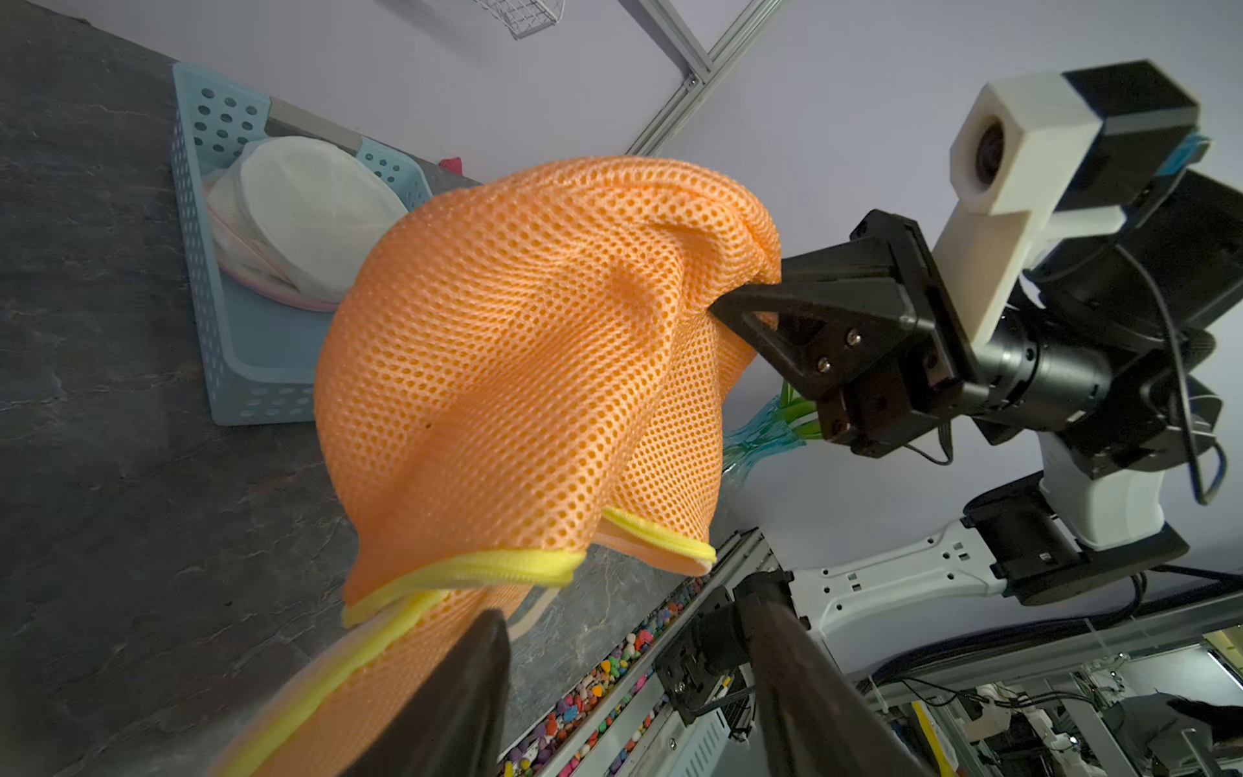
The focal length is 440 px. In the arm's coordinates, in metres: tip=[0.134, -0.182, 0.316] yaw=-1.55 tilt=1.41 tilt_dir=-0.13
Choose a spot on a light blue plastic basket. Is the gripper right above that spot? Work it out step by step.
Light blue plastic basket: at (261, 338)
Going straight down, the gripper lands: below the image
Gap right in the image ≈ -0.151 m
Gap up in the image ≈ 0.266 m
Image right, in the arm's axes = (cos(yaw), sin(yaw)) = (cos(-1.55), sin(-1.55)) = (0.021, -1.000)
Image up, in the arm's axes = (-sin(yaw), cos(yaw)) = (1.000, 0.021)
Move = gap right * image right + gap up * image up = -0.151 * (0.021, -1.000) + 0.266 * (1.000, 0.021) = (0.263, 0.157) m
New position = tip + move = (0.134, -0.182) + (0.263, 0.157) = (0.397, -0.025) m
Length of the move = sqrt(0.263^2 + 0.157^2) = 0.306 m
Lined up (within 0.02 m)? 0.306 >= 0.02, so no
